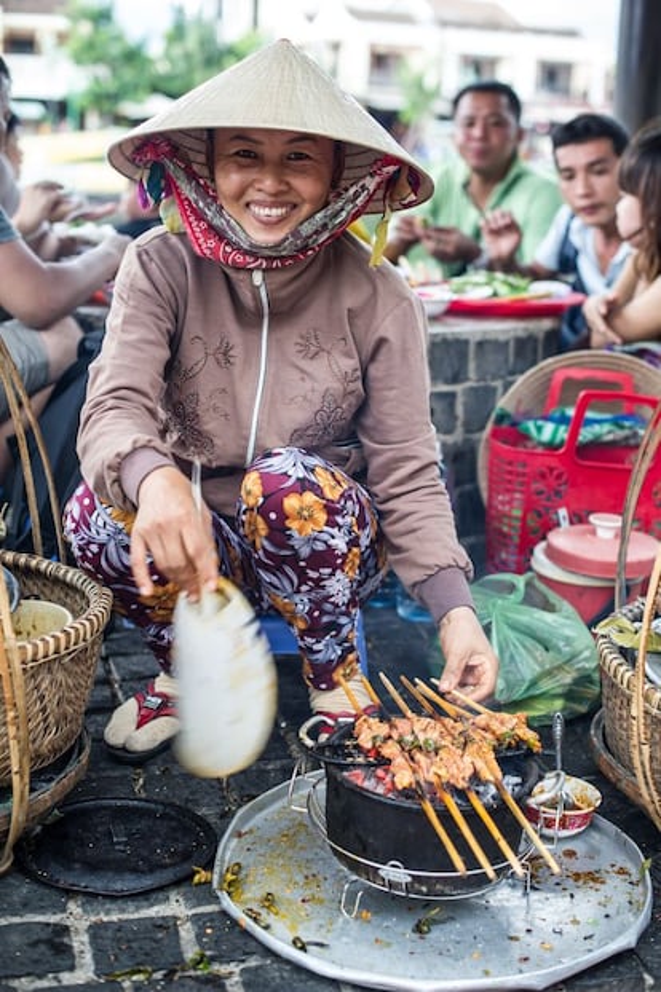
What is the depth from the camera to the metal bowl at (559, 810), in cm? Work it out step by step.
Edges: (526, 804), (601, 804)
Actual size parallel to the image plane ≈ 16.2 cm
Size in pixels = 601 − 526 = 75 px
Focal length ≈ 1080 px
Depth = focal length × actual size ÷ size in pixels = 1080 × 16.2 ÷ 75 = 233.3 cm
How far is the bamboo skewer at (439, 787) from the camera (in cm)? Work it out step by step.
Edges: (388, 679), (460, 873)
Actual size parallel to the image plane ≈ 37.0 cm
Size in pixels = √((460 − 388)² + (873 − 679)²) = 207 px
Depth = focal length × actual size ÷ size in pixels = 1080 × 37.0 ÷ 207 = 193.0 cm
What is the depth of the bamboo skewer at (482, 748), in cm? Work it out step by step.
Edges: (415, 684), (560, 870)
Actual size parallel to the image plane ≈ 42.6 cm
Size in pixels = √((560 − 415)² + (870 − 684)²) = 236 px
Depth = focal length × actual size ÷ size in pixels = 1080 × 42.6 ÷ 236 = 194.9 cm
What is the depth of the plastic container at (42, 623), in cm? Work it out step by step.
Edges: (12, 620), (72, 620)
Actual size parallel to the image plane ≈ 14.4 cm
Size in pixels = 72 − 12 = 60 px
Depth = focal length × actual size ÷ size in pixels = 1080 × 14.4 ÷ 60 = 259.2 cm
